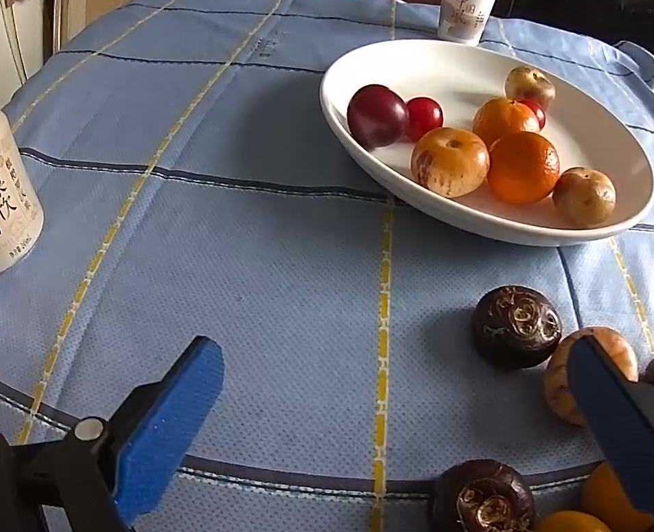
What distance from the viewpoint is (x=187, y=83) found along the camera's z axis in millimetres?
335

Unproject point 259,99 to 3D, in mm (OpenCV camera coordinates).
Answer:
(-58, -133, 321)

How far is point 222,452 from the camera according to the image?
156mm

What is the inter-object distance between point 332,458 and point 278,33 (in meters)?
0.428

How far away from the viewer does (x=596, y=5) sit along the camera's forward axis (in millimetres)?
910

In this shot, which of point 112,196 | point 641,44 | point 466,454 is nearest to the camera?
point 466,454

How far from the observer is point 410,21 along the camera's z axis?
47.5cm

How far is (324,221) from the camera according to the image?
0.782 ft

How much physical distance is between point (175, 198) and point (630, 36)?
1442 mm

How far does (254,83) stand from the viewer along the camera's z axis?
0.338 metres

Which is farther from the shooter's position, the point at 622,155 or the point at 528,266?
the point at 622,155

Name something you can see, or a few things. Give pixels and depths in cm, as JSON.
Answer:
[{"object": "paper cup", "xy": [467, 7], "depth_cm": 39.5}, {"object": "white oval plate", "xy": [620, 129], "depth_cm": 27.9}]

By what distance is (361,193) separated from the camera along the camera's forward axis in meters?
0.253

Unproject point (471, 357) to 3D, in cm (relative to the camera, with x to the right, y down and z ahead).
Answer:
(6.7, 4.4, 18.7)

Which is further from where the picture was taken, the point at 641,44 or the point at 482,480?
the point at 641,44

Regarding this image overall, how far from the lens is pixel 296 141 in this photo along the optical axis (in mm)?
285

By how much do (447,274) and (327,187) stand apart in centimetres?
9.1

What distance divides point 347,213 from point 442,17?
1.134 feet
